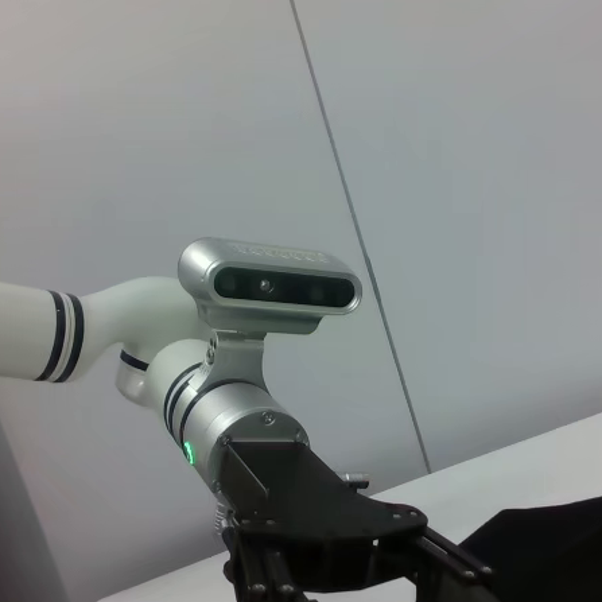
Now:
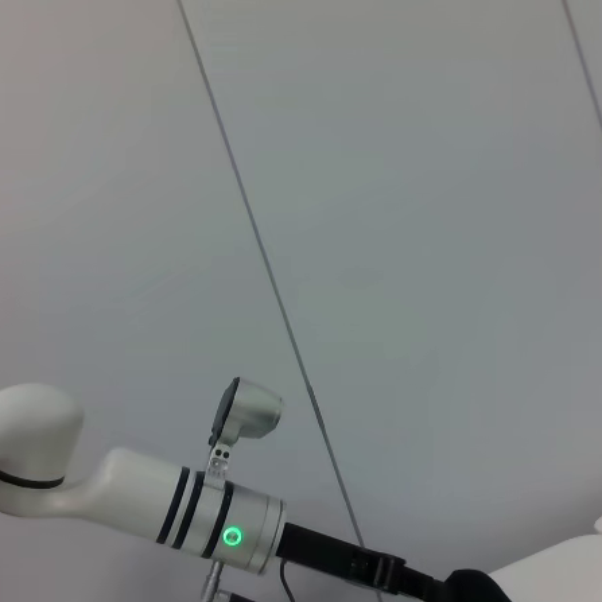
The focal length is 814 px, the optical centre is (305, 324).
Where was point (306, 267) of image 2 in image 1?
[369, 141]
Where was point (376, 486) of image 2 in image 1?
[427, 356]
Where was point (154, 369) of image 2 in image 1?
[221, 238]
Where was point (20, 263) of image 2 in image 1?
[96, 130]
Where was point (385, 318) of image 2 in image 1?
[444, 194]
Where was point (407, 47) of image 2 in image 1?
out of view
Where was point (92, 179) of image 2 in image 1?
[163, 48]
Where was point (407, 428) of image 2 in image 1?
[460, 302]
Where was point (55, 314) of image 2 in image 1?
[130, 181]
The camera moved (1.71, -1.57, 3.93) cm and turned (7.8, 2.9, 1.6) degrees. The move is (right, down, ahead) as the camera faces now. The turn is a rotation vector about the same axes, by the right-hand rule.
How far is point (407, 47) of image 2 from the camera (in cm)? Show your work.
Match in image 1: out of view, so can't triangulate
Estimated depth ≈ 82.6 cm
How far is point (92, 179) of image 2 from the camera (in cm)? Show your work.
Match in image 1: (163, 48)
Lens distortion: small
With the camera's turn undone = (163, 48) rotated by (-7.8, -2.9, -1.6) degrees = (120, 169)
Parallax in x = 120 - 92 = 28 px
Pixels from centre = 120 - 305 = -185 px
Depth = (focal length · move right - pixels from centre · move ahead) / parallax = (814 · 1.71 - (-185) · 3.93) / 28 = (1391.94 - (-727.05)) / 28 = 2118.99 / 28 = 75.7 cm
